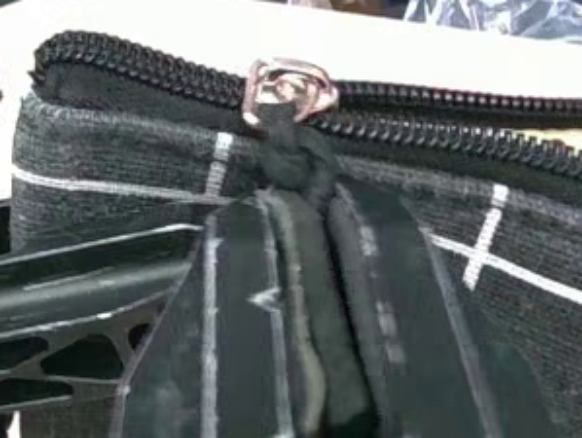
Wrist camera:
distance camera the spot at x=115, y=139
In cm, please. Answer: 10.4 cm
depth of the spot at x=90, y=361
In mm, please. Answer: 112 mm
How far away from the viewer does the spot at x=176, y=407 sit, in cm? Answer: 6.5 cm
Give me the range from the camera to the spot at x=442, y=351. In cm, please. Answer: 6.8 cm
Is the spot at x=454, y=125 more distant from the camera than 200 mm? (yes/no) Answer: no
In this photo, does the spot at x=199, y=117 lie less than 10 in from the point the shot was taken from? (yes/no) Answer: yes
